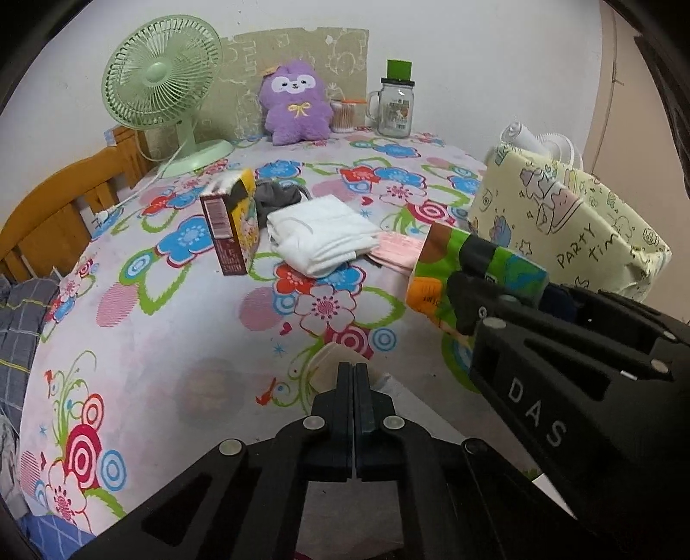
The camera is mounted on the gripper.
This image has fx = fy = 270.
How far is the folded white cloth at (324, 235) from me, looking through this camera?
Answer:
0.186m
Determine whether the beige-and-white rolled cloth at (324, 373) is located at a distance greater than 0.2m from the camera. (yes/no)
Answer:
no
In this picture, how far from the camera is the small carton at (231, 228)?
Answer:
0.169m
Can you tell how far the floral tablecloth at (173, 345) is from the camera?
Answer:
0.156m
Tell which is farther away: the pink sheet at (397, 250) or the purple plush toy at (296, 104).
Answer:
the purple plush toy
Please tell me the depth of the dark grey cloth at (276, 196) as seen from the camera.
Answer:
0.230m
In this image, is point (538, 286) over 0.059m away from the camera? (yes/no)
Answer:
yes
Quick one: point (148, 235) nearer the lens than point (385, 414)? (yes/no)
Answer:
no
